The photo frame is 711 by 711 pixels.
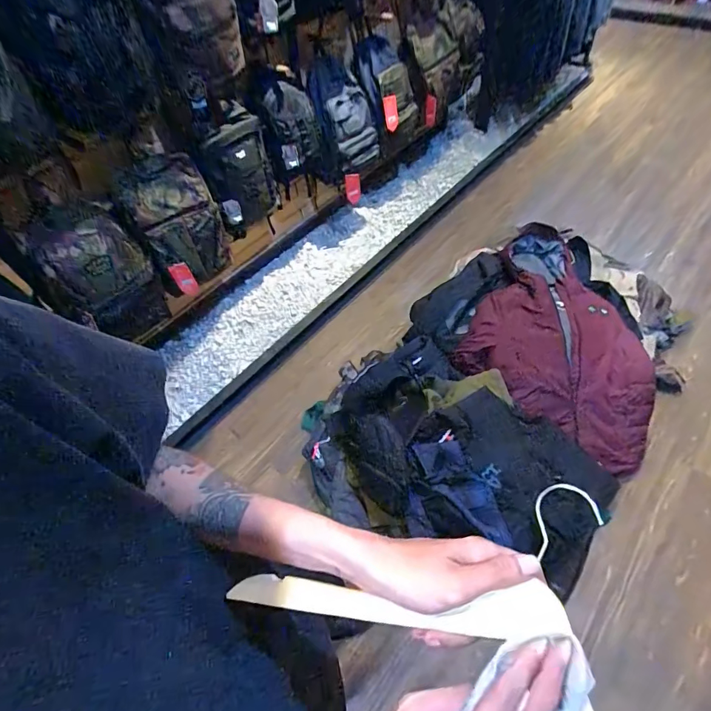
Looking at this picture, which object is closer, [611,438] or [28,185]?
[28,185]

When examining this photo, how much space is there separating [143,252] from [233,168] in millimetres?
459

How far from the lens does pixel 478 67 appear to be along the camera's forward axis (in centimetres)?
221.1

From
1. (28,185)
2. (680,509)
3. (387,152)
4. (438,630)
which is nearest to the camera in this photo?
(438,630)

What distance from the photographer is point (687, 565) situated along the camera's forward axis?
1.243 meters

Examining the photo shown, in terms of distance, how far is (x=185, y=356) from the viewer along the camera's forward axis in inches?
70.15

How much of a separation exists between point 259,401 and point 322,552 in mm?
1437

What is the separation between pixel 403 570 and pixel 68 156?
4.782ft

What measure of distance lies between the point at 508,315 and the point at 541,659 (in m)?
1.165

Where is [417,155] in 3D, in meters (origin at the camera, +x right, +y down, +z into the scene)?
(0.344, -1.120, 2.315)

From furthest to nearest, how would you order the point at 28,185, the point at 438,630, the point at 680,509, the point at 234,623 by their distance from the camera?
the point at 680,509 → the point at 28,185 → the point at 234,623 → the point at 438,630

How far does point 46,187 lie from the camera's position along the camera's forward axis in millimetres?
1213

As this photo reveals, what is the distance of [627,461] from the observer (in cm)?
136.5

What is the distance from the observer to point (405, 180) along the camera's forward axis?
8.312ft

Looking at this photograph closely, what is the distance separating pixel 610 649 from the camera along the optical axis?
115.3 cm

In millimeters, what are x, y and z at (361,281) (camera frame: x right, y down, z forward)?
(29, -342, 1906)

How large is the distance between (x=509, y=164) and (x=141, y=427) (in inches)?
102.64

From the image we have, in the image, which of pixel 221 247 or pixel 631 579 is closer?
pixel 631 579

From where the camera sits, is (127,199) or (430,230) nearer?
(127,199)

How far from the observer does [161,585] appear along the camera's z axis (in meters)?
0.365

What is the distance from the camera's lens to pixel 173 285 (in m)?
1.597

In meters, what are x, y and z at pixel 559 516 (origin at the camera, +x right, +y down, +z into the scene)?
(0.598, 0.473, 1.218)

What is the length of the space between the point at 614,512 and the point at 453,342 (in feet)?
2.472
